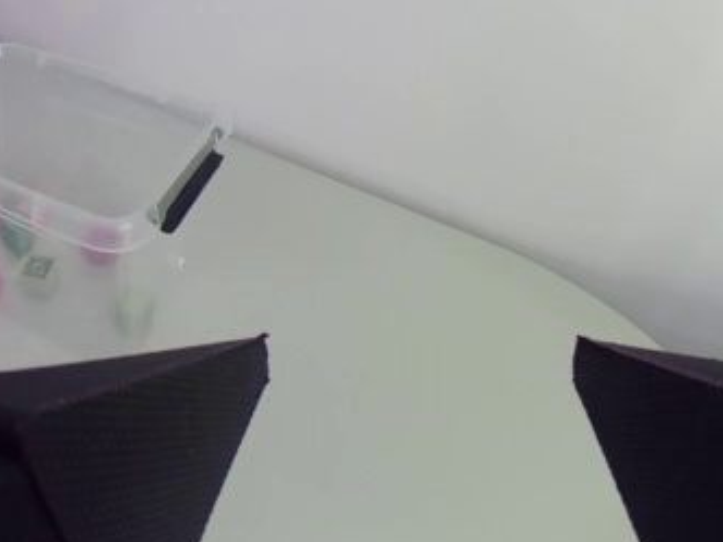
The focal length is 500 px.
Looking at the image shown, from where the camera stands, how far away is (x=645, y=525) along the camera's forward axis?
2.68 inches

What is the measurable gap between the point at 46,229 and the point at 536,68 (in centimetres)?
55.0

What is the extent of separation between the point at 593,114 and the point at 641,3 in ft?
0.53

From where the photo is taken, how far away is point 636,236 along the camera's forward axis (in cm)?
65.1

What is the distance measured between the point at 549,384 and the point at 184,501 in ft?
1.67

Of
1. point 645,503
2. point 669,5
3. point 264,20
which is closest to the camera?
point 645,503

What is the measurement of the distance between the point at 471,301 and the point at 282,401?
0.28m

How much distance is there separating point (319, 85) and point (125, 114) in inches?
11.76

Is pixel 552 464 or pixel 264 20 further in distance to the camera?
pixel 264 20

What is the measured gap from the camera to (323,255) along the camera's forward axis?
0.57 metres

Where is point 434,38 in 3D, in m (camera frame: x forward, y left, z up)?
(0.556, -0.085, 0.286)

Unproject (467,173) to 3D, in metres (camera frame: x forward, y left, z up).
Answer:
(0.657, -0.144, 0.134)

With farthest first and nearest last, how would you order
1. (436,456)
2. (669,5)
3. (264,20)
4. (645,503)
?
1. (264,20)
2. (669,5)
3. (436,456)
4. (645,503)

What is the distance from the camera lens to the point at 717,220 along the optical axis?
0.60 metres

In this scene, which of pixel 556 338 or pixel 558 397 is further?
pixel 556 338

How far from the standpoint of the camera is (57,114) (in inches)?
23.59

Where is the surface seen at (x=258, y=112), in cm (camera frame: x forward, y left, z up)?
(67.1, 15.2, 22.2)

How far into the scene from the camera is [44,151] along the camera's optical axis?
53.7 centimetres

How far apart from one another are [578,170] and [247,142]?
0.47 meters

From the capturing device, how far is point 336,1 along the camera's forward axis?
1.819ft

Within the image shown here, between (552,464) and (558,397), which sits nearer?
(552,464)

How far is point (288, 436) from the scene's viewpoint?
389 mm

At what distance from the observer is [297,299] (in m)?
0.51
